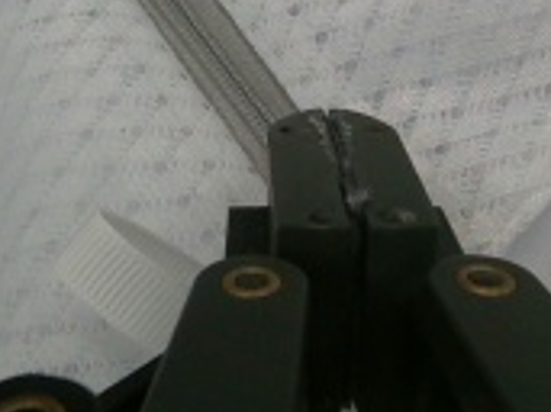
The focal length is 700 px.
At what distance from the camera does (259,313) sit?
0.217 feet

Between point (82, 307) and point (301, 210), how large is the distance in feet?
0.11

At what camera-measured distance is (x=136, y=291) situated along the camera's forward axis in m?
0.09

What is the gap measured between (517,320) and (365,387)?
0.069 feet

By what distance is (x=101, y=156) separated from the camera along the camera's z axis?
10.1 centimetres

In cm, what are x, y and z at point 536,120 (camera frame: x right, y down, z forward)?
(3.6, -1.2, 9.5)

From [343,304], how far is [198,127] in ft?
0.13

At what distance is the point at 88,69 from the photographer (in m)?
0.11

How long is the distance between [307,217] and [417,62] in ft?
0.12

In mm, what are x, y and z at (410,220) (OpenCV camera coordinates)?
(14, 1, 74)

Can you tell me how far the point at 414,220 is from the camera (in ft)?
0.24

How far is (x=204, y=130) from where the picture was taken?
103mm

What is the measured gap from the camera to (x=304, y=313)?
0.218 feet

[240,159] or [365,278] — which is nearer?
[365,278]

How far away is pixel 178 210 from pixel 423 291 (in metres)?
0.04

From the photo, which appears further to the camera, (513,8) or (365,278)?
(513,8)

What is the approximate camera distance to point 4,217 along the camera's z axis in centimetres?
10.1

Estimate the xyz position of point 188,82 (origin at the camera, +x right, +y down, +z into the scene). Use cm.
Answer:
(-1.3, -1.9, 10.7)

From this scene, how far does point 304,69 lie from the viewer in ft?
0.34

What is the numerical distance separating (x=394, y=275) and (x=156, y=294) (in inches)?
1.28
